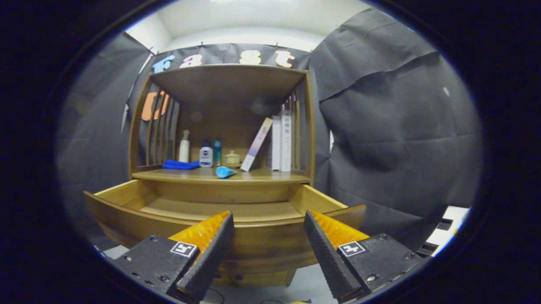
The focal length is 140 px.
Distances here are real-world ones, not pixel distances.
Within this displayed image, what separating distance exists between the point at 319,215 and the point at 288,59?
4.846 feet

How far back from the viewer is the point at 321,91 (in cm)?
106.9

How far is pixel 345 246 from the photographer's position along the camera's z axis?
6.1 centimetres

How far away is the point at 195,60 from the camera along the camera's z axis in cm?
94.6

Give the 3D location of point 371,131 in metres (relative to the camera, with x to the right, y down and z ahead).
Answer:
(0.561, -0.134, 0.652)

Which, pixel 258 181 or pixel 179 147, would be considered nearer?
pixel 258 181

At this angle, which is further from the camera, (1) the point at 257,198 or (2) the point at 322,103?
(2) the point at 322,103

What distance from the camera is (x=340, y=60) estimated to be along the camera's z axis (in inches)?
30.52

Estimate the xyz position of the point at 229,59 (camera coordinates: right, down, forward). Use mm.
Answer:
(-380, -993, 1015)

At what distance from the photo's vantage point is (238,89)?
1.815 feet

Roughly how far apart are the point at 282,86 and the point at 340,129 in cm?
60.1

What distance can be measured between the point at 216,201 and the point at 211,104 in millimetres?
563

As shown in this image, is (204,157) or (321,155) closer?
(204,157)

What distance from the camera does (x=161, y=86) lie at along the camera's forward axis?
0.40 metres

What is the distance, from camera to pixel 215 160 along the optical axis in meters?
0.65

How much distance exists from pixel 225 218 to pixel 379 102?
0.88 m

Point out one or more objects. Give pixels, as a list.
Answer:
- drawer [169,217]

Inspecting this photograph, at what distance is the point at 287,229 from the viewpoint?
138 mm
